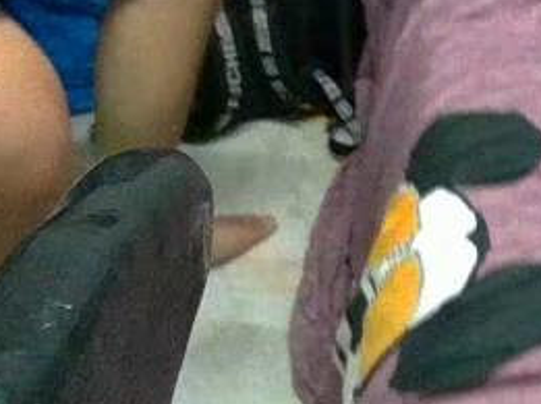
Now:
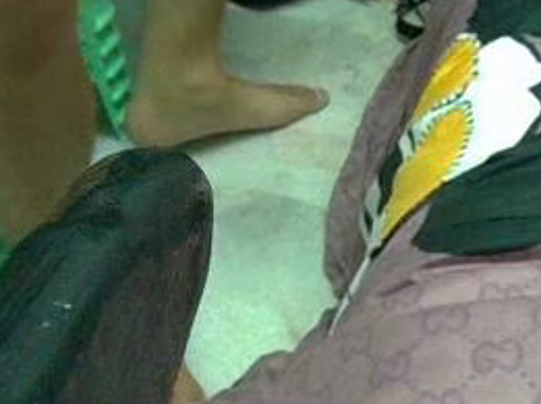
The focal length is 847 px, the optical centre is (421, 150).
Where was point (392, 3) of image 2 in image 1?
[322, 123]
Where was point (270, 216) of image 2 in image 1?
[235, 345]
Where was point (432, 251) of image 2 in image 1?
[406, 392]
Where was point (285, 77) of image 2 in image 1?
[232, 208]
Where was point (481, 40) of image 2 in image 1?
[420, 192]
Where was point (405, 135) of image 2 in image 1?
[365, 279]
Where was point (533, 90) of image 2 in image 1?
[469, 237]
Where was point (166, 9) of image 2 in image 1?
hidden
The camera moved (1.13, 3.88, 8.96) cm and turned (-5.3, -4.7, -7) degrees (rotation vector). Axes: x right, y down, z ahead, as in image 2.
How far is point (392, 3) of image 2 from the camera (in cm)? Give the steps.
In image 1: (322, 123)
Lens distortion: small
Corrected for the turn = (322, 123) rotated by (5.3, 4.7, 7) degrees = (400, 37)
Parallax in y = 37 - 3 = 34 px
Pixels from centre = 37 - 150 = -113 px
Depth = (focal length * move down - pixels from centre * move ahead) / parallax = (847 * 3.88 - (-113) * 8.96) / 34 = (3286.36 - (-1012.48)) / 34 = 4298.84 / 34 = 126.4 cm
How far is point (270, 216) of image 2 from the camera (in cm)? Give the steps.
In image 1: (235, 345)
Lens distortion: small
Corrected for the turn = (235, 345) rotated by (5.3, 4.7, 7) degrees = (292, 243)
Parallax in y = 243 - 216 = 27 px
Pixels from centre = 243 - 150 = 93 px
Depth = (focal length * move down - pixels from centre * move ahead) / parallax = (847 * 3.88 - 93 * 8.96) / 27 = (3286.36 - 833.28) / 27 = 2453.08 / 27 = 90.9 cm
